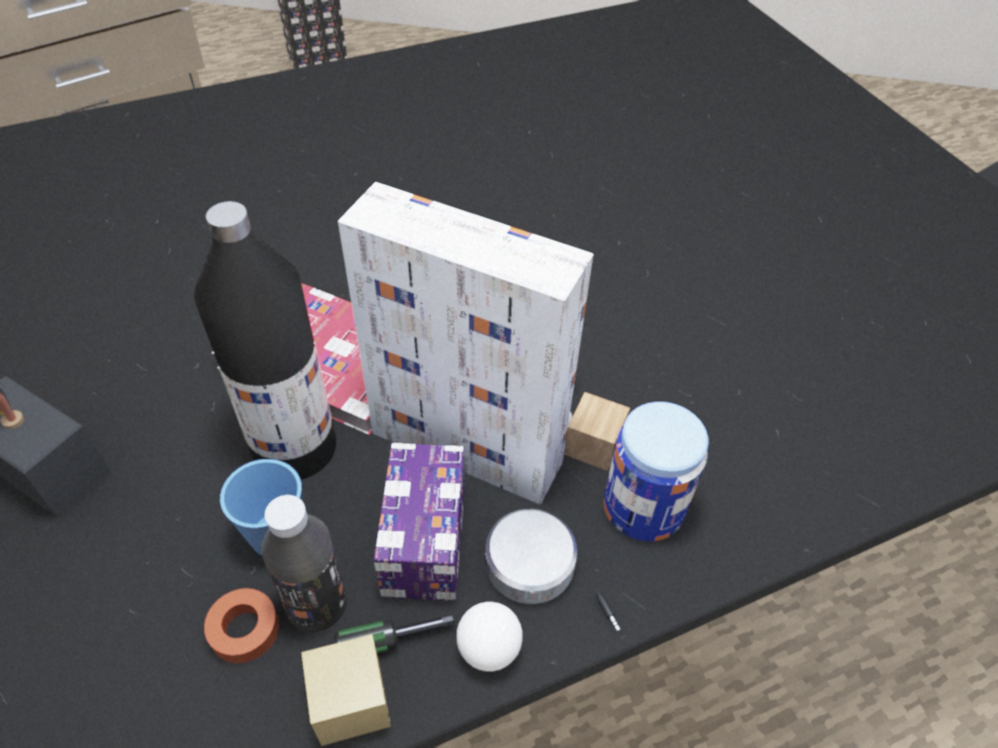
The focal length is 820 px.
Q: Which of the box near (466, 334) and the spot at pixel (394, 428) is at the front, depth-wise?
A: That's the box near (466, 334).
Q: Tell me by how much the spot at pixel (983, 147) is farther from the camera than the spot at pixel (324, 318). (in centimetres)
A: Depth difference is 174.3 cm.
Q: From this vantage point, how far off is the can near (530, 556)? (in centimetres)
A: Estimated at 75.2 cm.
